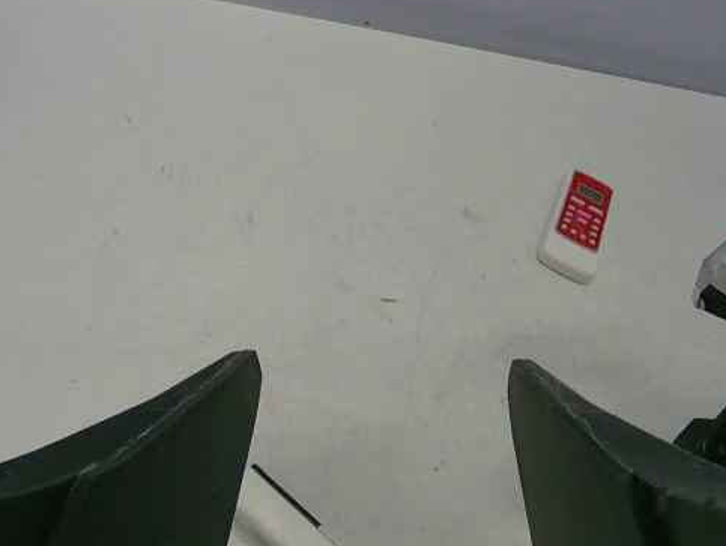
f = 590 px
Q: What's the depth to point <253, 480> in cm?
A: 35 centimeters
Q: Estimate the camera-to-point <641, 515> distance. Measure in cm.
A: 6 centimeters
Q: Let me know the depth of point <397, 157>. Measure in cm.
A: 54 centimeters
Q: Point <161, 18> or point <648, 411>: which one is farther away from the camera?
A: point <161, 18>
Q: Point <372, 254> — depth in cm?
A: 47 centimeters
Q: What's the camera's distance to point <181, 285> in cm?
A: 41 centimeters
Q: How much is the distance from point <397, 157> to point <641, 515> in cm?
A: 50 centimeters
